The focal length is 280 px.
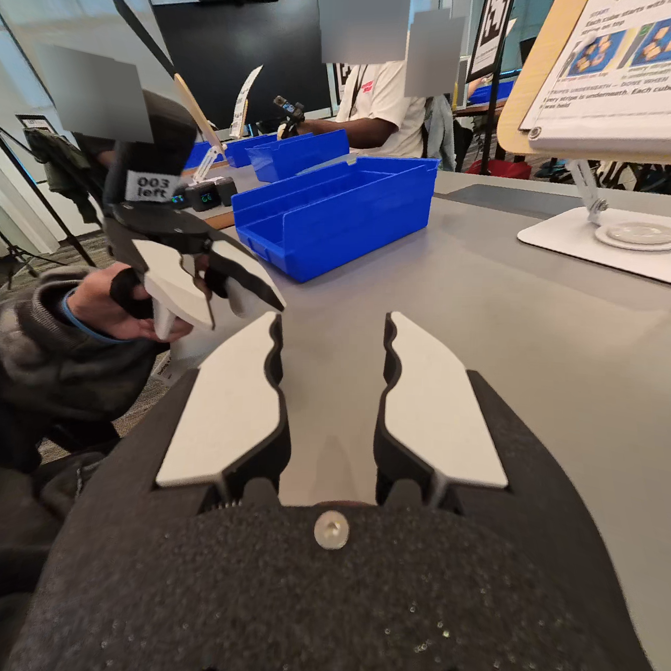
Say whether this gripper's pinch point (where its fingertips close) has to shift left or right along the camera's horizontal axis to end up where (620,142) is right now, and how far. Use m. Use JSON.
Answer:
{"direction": "right", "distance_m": 0.260}

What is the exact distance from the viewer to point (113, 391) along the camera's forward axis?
0.315 metres

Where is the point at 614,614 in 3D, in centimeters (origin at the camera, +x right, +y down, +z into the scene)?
(4.3, 4.3, 4.3)

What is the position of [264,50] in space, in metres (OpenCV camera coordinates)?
(-0.771, -3.092, 3.050)

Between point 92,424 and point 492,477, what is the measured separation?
52.7cm

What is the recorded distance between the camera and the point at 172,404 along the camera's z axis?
0.078 m

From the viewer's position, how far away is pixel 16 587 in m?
0.189

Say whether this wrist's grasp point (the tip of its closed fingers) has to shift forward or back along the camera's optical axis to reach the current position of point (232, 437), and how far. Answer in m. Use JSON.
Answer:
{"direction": "back", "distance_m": 0.074}

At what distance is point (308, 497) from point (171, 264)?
0.614ft

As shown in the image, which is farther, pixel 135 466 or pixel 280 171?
pixel 280 171

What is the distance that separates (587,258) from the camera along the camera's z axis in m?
0.339

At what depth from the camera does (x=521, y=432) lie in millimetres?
72

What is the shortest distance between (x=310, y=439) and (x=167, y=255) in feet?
0.572

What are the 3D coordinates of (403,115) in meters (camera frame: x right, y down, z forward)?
(0.269, -0.865, 1.108)

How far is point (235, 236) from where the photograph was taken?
2.130 feet

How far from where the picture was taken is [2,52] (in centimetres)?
310.4

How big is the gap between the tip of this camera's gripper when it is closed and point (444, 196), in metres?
0.618

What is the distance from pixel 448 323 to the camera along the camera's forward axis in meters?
0.295

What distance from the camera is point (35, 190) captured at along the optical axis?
139.0 cm

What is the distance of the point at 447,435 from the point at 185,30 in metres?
4.317

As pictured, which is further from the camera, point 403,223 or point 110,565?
point 403,223

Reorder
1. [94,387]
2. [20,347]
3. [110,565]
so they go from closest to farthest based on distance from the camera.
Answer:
[110,565]
[20,347]
[94,387]

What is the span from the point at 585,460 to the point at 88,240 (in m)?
5.450

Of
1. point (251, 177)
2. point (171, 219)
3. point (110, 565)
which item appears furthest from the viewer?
point (251, 177)

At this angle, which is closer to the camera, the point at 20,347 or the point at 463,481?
the point at 463,481

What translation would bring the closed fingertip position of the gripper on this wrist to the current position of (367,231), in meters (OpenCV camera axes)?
(0.050, -0.149, 0.287)

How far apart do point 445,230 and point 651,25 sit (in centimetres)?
26.7
